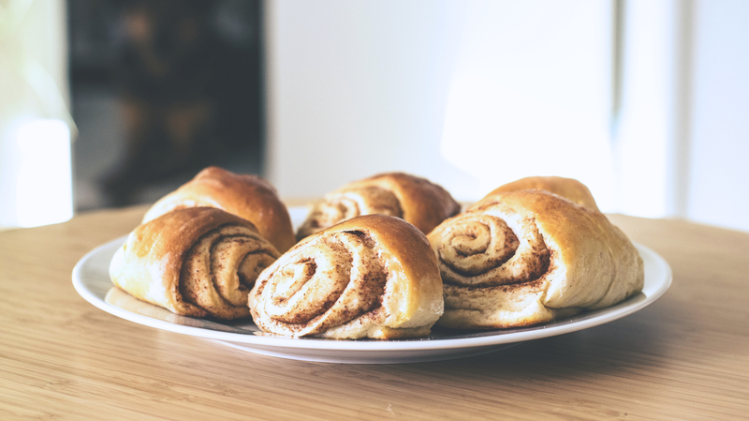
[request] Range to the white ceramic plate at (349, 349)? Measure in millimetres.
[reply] 391 mm
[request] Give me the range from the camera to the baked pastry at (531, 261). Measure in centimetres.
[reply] 45.1 cm
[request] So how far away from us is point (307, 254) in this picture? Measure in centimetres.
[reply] 43.5 cm
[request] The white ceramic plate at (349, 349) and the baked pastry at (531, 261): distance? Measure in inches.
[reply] 4.2 in
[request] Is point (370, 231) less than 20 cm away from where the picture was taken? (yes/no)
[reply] no
